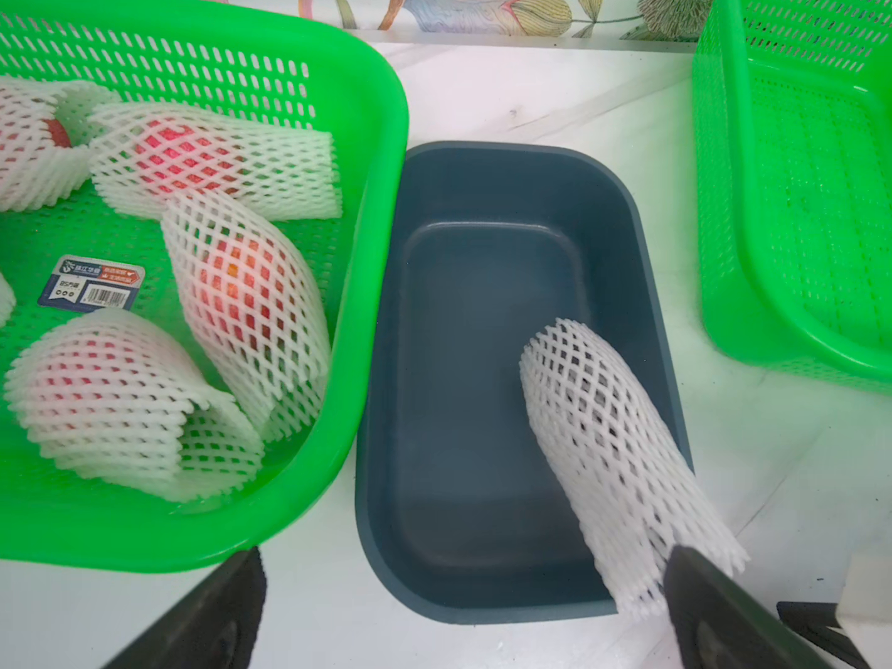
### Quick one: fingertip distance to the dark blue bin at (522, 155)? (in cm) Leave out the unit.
23.3

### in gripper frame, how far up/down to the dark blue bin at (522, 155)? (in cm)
up by 6.2

